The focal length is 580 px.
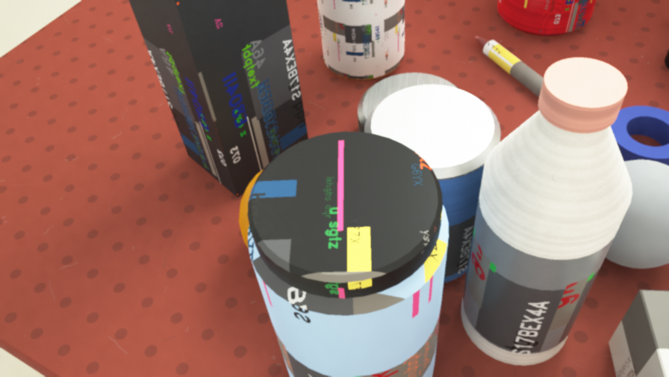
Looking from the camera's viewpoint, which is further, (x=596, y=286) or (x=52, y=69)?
(x=52, y=69)

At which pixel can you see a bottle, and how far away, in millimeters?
(546,215), 243 millimeters

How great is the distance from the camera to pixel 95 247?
0.421 metres

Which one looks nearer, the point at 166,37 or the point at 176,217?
the point at 166,37

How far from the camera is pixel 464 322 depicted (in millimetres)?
353

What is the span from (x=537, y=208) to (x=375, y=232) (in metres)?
0.073

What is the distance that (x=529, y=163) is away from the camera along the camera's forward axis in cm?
24.2

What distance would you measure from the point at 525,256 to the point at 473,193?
59mm

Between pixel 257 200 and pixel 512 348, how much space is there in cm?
17.7

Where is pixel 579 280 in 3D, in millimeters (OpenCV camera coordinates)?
(114, 43, 273)

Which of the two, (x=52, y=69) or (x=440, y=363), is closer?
(x=440, y=363)

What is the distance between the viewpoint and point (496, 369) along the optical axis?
338 mm

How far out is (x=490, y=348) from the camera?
0.337 m

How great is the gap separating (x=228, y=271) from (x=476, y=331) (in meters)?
0.168

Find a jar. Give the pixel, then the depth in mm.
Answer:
(351, 256), 217 mm

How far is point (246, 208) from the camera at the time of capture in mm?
358

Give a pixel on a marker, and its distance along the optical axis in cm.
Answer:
(511, 65), 49.9 cm

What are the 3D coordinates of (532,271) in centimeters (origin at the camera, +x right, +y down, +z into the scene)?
(9.1, 3.8, 26.8)

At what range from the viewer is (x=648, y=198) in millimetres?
331

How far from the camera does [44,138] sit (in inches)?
19.87
